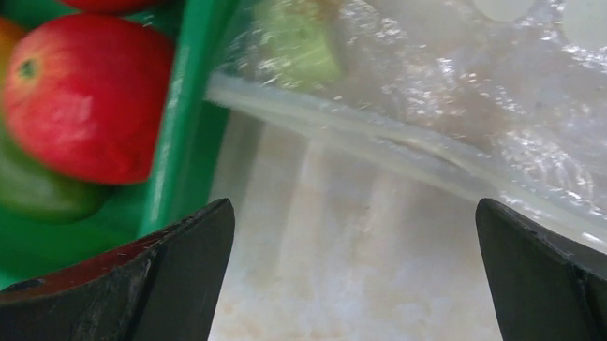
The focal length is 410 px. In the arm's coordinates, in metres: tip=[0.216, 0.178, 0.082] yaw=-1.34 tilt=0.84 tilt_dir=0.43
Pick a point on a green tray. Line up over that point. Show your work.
Green tray: at (19, 248)
Spot straight below the gripper: (385, 183)
Offset right in the image ≈ -0.190 m
Offset up in the image ≈ -0.035 m
Image right, in the arm's axes = (cos(yaw), sin(yaw)) = (cos(-1.34), sin(-1.34)) = (0.229, -0.973)
Image up, in the arm's axes = (-sin(yaw), cos(yaw)) = (0.973, 0.229)
Move = offset right · image right + offset up · image up = -0.190 · (0.229, -0.973) + (-0.035) · (0.973, 0.229) = (-0.078, 0.177) m
New position = tip + move = (0.216, 0.178) + (-0.078, 0.177) = (0.138, 0.355) m
Distance to move = √((-0.078)² + 0.177²) = 0.193 m
Lined up before moving (within 0.02 m)? 0.193 ≥ 0.02, so no
